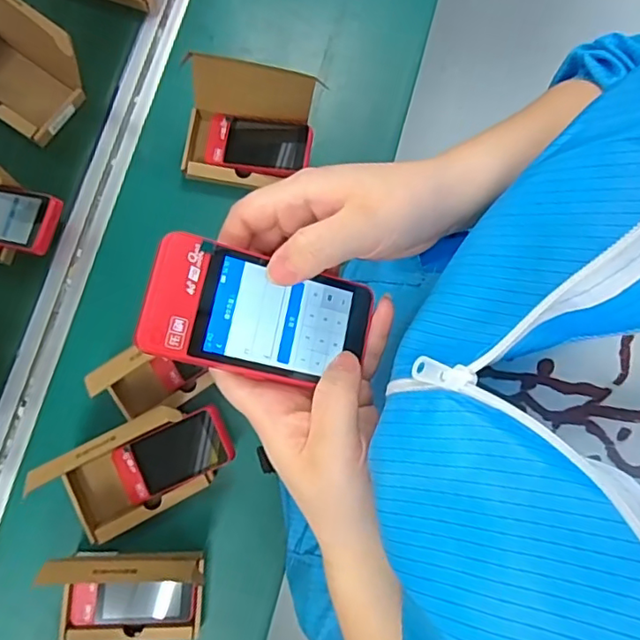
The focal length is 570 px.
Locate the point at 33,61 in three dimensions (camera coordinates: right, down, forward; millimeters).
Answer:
(-355, -324, 702)

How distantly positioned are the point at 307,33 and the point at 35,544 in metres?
0.682

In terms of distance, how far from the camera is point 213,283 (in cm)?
29.2

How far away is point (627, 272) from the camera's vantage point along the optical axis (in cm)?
18.8

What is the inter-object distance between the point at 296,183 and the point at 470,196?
9.7 centimetres

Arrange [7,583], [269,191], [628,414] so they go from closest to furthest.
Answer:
[628,414] < [269,191] < [7,583]

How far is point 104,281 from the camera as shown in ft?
2.230

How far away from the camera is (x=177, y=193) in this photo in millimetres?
698

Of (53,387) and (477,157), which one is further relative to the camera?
(53,387)

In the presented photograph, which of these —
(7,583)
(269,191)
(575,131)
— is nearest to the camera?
(575,131)

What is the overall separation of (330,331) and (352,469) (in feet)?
0.244

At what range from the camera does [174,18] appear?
740 millimetres

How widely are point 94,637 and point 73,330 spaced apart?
316 mm

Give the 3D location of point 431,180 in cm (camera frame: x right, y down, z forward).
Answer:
(6.1, -7.7, 30.6)

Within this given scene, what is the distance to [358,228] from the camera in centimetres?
27.9

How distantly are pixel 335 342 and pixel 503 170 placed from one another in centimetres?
13.9

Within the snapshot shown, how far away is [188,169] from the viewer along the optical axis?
0.660 metres

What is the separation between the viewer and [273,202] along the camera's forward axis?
299 millimetres

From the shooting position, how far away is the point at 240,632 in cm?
63.9

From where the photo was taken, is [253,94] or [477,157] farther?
[253,94]

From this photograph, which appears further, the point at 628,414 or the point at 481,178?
the point at 481,178

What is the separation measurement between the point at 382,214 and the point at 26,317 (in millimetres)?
536

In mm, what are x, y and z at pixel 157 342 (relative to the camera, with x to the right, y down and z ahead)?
(-77, 9, 278)
